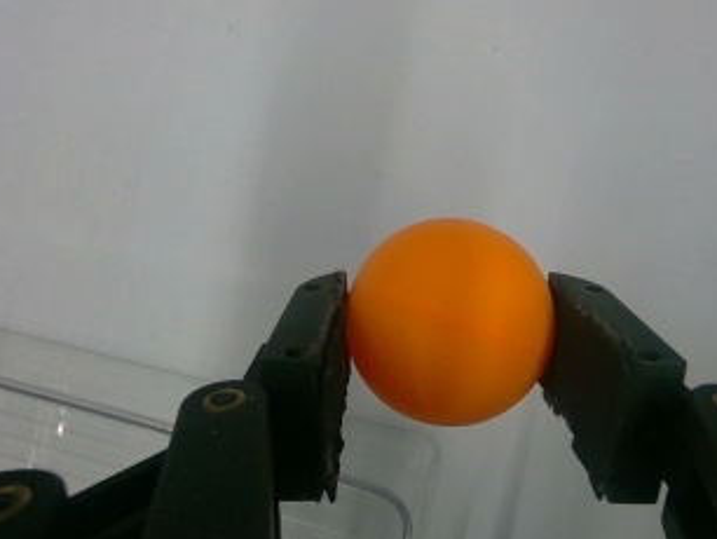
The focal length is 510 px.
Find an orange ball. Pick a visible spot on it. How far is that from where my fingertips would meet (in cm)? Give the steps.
Where the fingertips would meet: at (449, 310), depth: about 11.2 cm
Orange ball: at (448, 329), depth: about 7.3 cm
Forward = object depth - fingertip depth = 7.3 - 11.2 = -3.9 cm
Right of the fingertips: about -0.4 cm
Down from the fingertips: about 0.0 cm
Total distance = sqrt(forward^2 + right^2 + down^2) = sqrt((-3.9)^2 + (-0.4)^2 + 0.0^2) = 3.9 cm
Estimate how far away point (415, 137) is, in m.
0.220
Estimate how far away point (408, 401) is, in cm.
7.6
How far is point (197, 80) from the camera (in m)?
0.241
